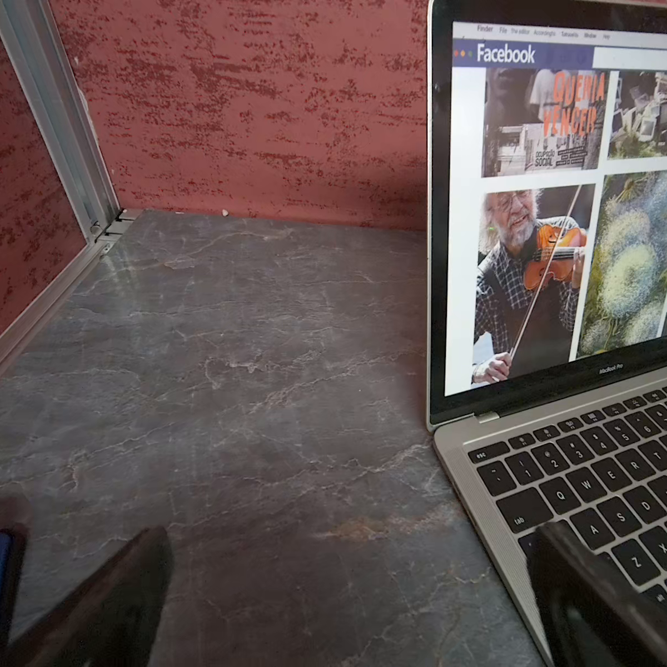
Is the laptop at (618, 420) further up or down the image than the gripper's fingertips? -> Up.
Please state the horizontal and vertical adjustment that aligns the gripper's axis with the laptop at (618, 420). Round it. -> 7 in to the right; 3 in down.
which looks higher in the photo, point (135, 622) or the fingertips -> The fingertips.
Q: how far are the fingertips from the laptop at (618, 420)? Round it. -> 9 in.
